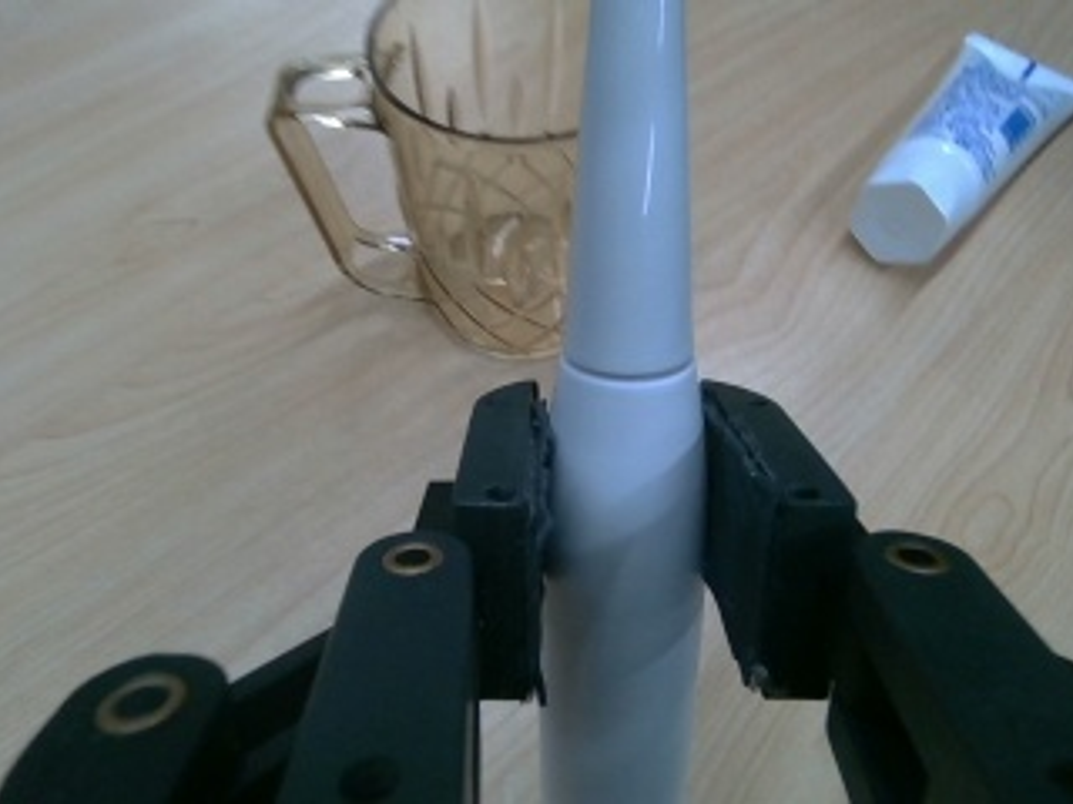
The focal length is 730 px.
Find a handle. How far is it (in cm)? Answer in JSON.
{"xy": [347, 236], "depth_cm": 24.4}
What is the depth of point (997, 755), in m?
0.048
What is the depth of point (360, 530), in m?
0.225
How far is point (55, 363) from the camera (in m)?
0.250
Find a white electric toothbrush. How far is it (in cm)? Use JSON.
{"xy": [628, 460], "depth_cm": 9.0}
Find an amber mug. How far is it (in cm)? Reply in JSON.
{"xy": [467, 75], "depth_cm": 23.1}
